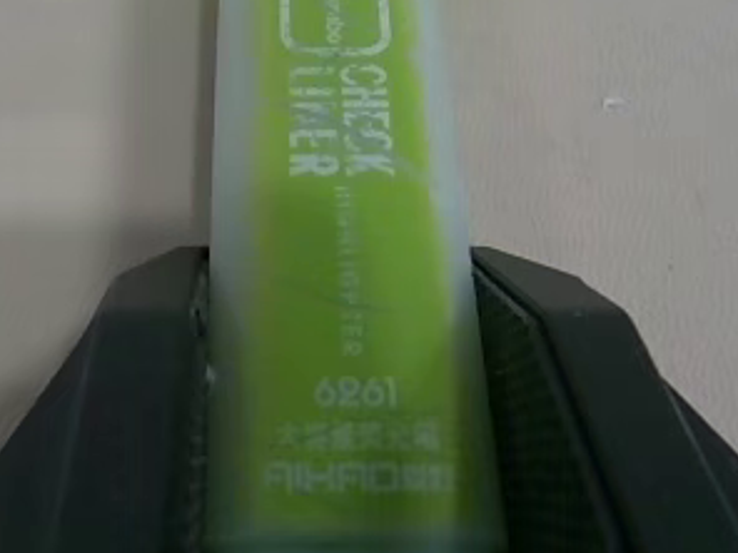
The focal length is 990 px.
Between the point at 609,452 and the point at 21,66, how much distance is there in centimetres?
8.8

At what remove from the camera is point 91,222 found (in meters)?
0.106

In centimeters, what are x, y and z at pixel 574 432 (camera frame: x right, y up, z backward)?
(1.4, -1.1, -7.0)

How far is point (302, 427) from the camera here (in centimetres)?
8.1

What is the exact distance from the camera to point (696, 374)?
0.102 m

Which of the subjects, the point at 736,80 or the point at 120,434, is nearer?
the point at 120,434

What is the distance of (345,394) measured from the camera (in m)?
0.082

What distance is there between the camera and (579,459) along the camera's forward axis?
6.9 cm

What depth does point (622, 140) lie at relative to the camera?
11.7cm

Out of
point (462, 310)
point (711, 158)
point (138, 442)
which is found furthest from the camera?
point (711, 158)

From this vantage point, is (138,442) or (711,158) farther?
(711,158)

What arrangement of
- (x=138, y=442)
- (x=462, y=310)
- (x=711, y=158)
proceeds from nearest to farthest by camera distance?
(x=138, y=442)
(x=462, y=310)
(x=711, y=158)

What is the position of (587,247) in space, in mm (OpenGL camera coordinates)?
(23, 3, -106)

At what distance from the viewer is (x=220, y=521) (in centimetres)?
7.9

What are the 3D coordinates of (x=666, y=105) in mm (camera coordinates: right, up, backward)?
(36, 21, -122)

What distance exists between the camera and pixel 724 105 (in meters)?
0.124

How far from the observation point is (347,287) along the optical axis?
0.286 ft

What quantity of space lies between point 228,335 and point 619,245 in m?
0.045

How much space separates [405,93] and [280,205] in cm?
1.9

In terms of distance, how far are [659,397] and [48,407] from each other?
0.145 ft
